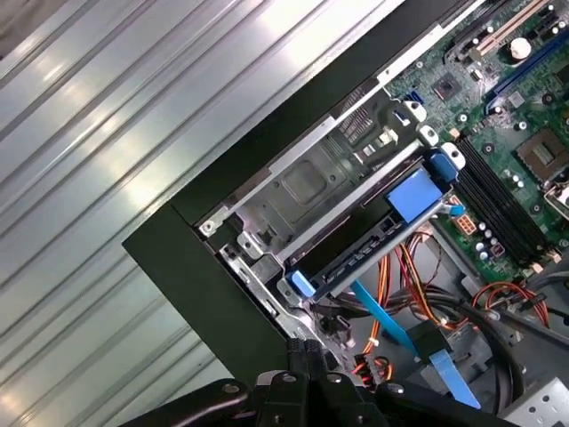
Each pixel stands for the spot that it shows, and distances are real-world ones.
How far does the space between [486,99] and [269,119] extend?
0.861ft

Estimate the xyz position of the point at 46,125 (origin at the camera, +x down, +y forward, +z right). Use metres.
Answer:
(-0.096, 0.362, -0.248)

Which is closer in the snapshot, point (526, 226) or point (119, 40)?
point (526, 226)

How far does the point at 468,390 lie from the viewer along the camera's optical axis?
0.156 meters

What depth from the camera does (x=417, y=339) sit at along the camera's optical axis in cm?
15.7

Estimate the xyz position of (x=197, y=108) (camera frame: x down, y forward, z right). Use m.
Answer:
(-0.112, 0.361, -0.089)

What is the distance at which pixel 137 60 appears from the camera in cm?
35.9

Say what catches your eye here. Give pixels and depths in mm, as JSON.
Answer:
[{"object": "disk", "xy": [343, 237], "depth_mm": 208}]

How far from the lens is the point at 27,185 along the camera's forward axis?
0.365 m

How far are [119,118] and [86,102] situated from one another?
3.8 centimetres

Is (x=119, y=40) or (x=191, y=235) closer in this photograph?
(x=191, y=235)

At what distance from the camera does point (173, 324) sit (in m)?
0.368

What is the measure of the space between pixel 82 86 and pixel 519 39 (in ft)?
1.427

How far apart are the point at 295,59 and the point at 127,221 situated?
0.242 m

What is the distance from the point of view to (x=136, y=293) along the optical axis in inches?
14.50

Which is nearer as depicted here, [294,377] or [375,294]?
[294,377]

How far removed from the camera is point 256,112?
0.360 m

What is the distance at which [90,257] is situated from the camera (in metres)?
0.368
